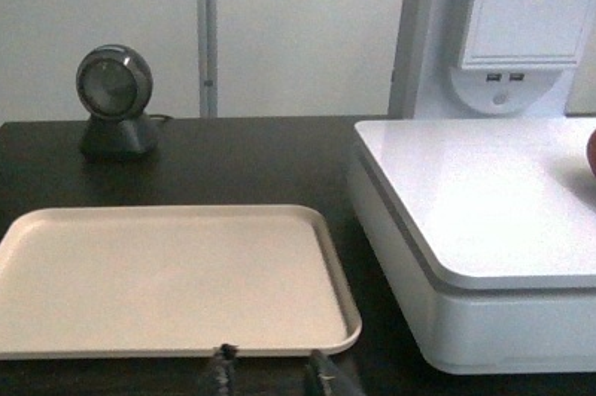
**For alignment with the beige tray seen at (130, 282), is a left correction of the hand required?**
yes

**Is the beige tray seen at (130, 282) still farther away than 20 cm along the line the tool tip is pointing?**
yes

